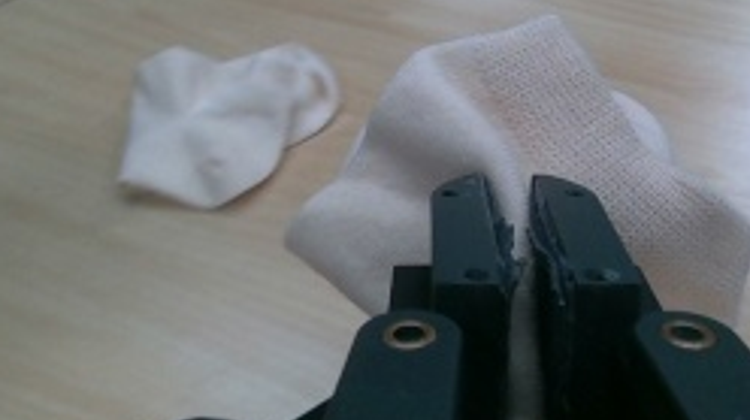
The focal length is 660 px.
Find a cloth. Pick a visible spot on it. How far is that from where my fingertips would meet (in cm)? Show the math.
Where the fingertips would meet: pixel (507, 246), depth ≈ 11.2 cm
Cloth: pixel (228, 113), depth ≈ 31.8 cm
Forward = object depth - fingertip depth = 31.8 - 11.2 = 20.6 cm
Right of the fingertips ≈ -11.8 cm
Down from the fingertips ≈ -5.0 cm
Straight-line distance = √(forward² + right² + down²) = √(20.6² + (-11.8)² + (-5.0)²) = 24.3 cm
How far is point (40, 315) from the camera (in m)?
0.250
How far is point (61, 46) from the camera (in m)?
0.376
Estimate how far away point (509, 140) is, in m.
0.133
